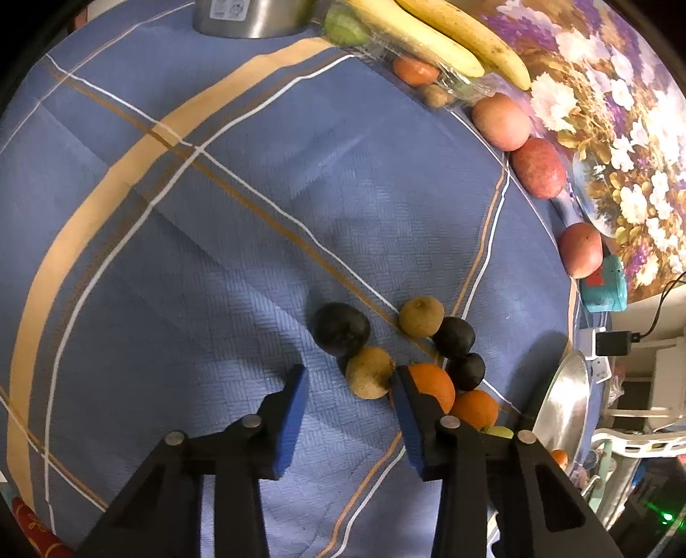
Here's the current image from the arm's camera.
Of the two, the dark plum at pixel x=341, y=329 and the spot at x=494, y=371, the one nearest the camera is the dark plum at pixel x=341, y=329.
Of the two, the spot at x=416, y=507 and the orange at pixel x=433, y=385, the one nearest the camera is the orange at pixel x=433, y=385.
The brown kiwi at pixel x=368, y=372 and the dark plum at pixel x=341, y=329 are 25 mm apart.
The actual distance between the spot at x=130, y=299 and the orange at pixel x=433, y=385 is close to 157 mm.
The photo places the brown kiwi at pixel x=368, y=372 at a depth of 121 mm.
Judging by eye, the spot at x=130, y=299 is 95 mm from the camera.
